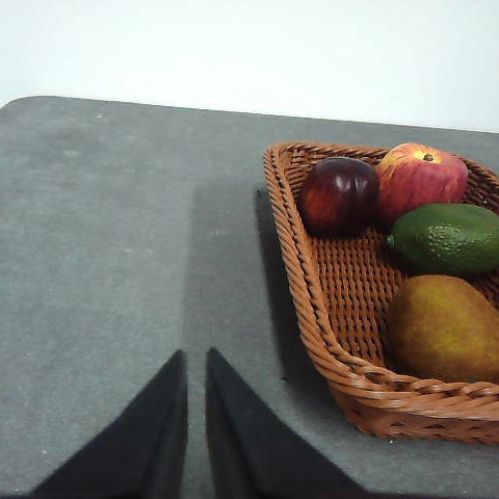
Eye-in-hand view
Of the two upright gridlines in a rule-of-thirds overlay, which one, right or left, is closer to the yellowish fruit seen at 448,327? right
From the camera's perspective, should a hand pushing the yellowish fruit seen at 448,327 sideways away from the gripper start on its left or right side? left
